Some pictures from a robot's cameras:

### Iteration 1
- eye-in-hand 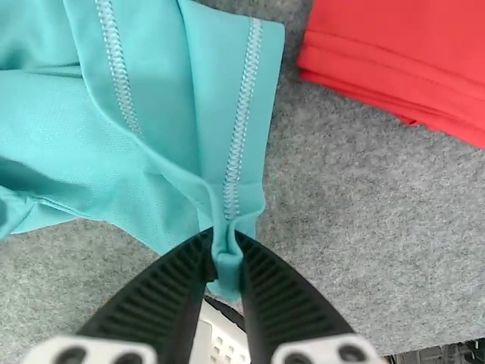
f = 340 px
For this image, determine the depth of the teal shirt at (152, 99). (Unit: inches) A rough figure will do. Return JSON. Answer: {"result_in": 6}

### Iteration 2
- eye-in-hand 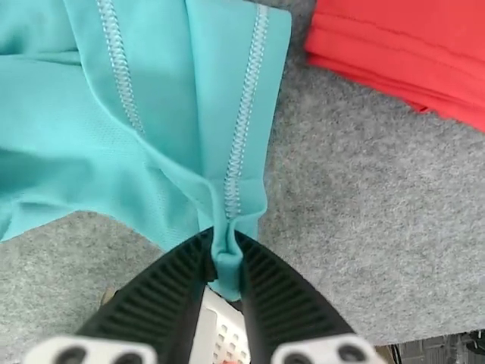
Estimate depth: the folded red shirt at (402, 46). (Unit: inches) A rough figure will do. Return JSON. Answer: {"result_in": 6}
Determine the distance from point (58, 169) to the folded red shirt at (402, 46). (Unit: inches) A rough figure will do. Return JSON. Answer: {"result_in": 7}

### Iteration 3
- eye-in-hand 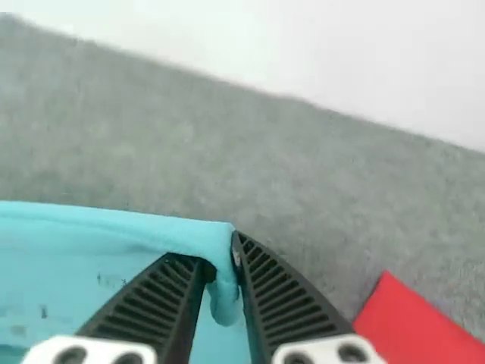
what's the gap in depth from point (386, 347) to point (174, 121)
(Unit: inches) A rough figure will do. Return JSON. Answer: {"result_in": 4}
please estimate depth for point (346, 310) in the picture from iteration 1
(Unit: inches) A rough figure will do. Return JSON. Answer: {"result_in": 9}

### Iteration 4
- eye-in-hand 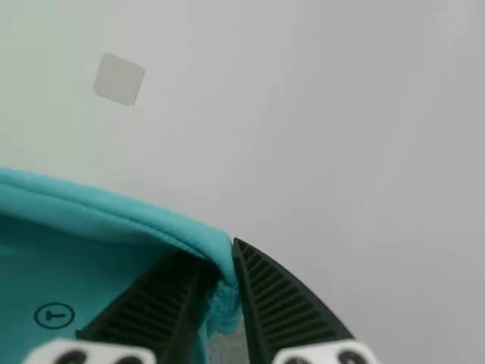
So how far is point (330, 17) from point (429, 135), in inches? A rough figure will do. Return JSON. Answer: {"result_in": 11}
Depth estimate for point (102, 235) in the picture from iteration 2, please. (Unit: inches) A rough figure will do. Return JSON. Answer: {"result_in": 9}
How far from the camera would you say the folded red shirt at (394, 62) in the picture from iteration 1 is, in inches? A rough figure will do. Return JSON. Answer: {"result_in": 6}
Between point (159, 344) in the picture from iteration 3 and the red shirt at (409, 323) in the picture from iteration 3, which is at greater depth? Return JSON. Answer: {"result": "red shirt at (409, 323) in the picture from iteration 3"}
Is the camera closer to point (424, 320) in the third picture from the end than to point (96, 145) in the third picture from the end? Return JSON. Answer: {"result": false}
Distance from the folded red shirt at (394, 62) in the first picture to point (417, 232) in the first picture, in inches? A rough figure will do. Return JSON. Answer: {"result_in": 5}
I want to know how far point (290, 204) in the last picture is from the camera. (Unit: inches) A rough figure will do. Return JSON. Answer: {"result_in": 25}
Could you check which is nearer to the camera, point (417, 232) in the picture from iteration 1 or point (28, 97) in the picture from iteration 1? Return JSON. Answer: {"result": "point (28, 97) in the picture from iteration 1"}
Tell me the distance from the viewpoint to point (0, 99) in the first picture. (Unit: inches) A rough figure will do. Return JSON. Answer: {"result_in": 6}
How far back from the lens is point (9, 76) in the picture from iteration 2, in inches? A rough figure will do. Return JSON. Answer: {"result_in": 6}
